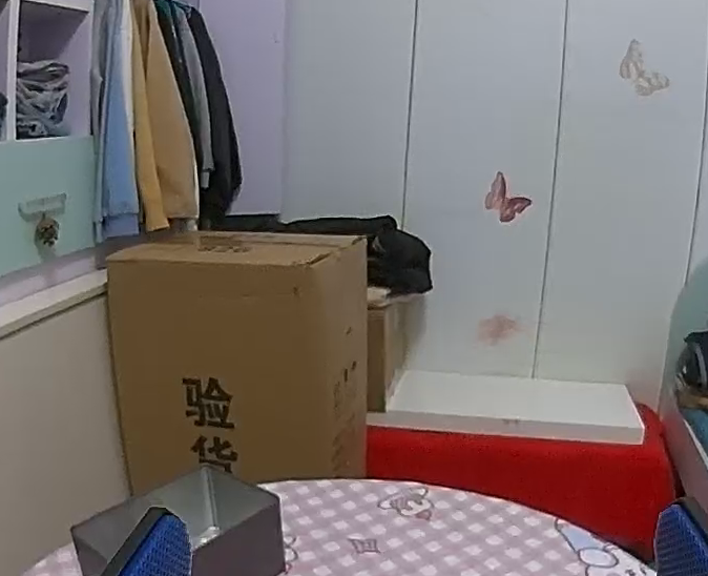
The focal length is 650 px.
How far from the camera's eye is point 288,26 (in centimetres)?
172.0

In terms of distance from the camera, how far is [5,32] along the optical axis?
1015 mm

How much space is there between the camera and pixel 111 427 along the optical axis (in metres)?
1.25

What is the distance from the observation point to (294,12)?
1.71m

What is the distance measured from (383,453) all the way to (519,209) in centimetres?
73.2

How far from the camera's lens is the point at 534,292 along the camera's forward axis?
5.682 feet

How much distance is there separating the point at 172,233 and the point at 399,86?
710 mm

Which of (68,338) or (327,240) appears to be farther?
(327,240)

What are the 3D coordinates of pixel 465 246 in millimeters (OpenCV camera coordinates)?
(302, -114, 1749)

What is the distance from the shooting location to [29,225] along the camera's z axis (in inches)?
44.16

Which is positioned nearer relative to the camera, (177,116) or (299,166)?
(177,116)

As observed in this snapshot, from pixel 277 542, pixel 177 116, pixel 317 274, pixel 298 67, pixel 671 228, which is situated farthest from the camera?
pixel 298 67

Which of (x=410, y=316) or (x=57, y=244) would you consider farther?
(x=410, y=316)

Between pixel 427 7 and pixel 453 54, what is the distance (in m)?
0.15

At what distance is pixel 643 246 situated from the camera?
1.63 m

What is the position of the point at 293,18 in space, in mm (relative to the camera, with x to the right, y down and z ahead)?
(-179, -755, 1711)

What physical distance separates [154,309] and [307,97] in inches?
33.13

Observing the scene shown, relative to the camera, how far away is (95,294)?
3.918 ft

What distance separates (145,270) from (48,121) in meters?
0.42

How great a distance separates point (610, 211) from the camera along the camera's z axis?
1.63m

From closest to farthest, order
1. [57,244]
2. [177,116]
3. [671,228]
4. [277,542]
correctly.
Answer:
1. [277,542]
2. [57,244]
3. [177,116]
4. [671,228]

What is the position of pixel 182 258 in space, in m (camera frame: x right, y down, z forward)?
(-0.310, -0.057, 1.148)

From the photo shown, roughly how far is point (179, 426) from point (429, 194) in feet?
2.99
